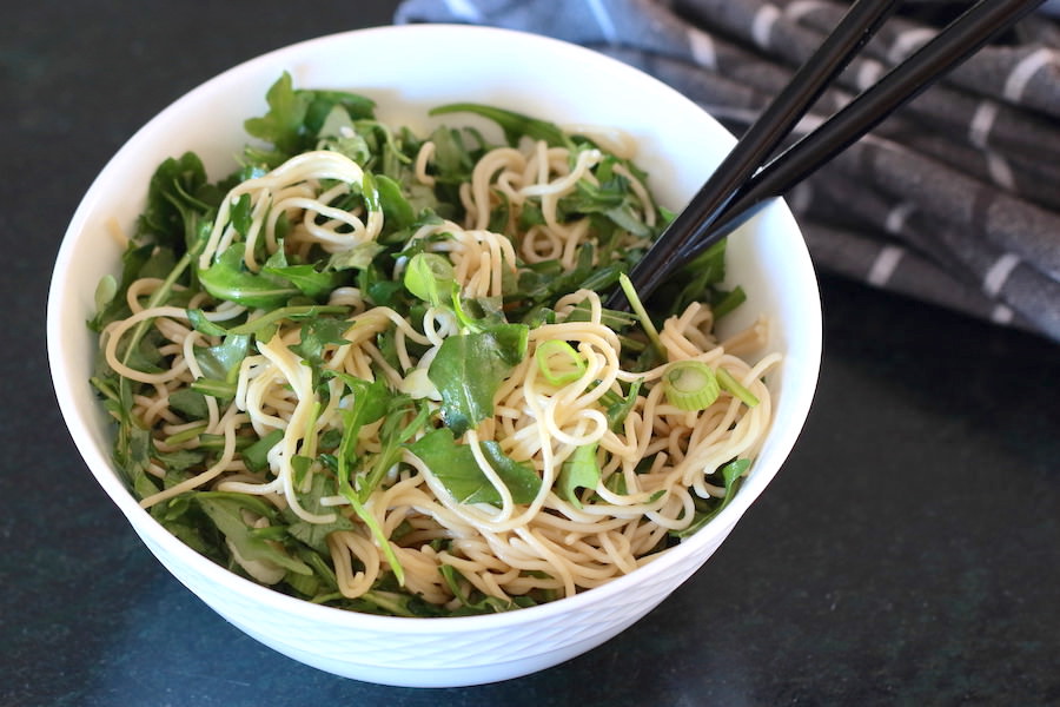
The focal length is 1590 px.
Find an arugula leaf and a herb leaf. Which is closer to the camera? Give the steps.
Arugula leaf: at (511, 123), depth ≈ 48.0 cm
Herb leaf: at (470, 473), depth ≈ 39.2 cm
Comparison: 39.2 < 48.0
Answer: herb leaf
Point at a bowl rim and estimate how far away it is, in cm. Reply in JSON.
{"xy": [370, 619], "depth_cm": 35.5}
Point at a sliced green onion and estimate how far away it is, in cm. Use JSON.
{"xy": [642, 315], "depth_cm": 41.4}
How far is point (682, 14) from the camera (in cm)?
52.5
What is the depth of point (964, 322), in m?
0.504
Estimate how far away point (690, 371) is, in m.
0.410
